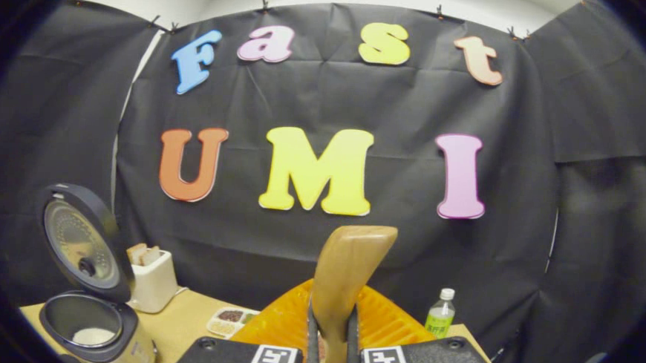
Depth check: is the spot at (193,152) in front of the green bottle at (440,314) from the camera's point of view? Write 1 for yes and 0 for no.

0

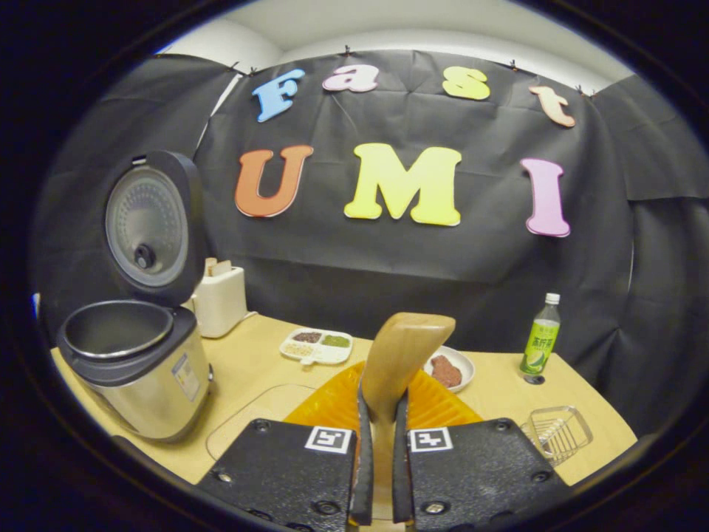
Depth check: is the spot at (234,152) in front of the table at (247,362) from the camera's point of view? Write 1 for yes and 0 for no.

0

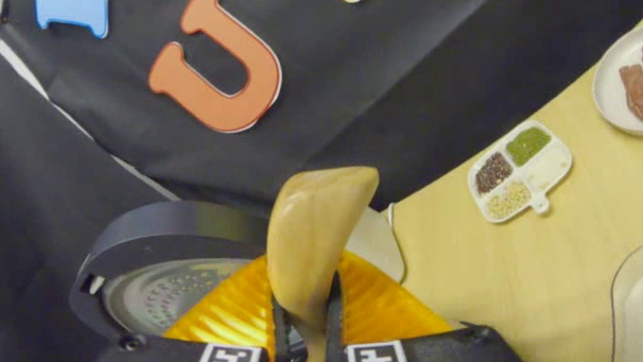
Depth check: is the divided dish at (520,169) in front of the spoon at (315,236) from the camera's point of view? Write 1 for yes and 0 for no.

0

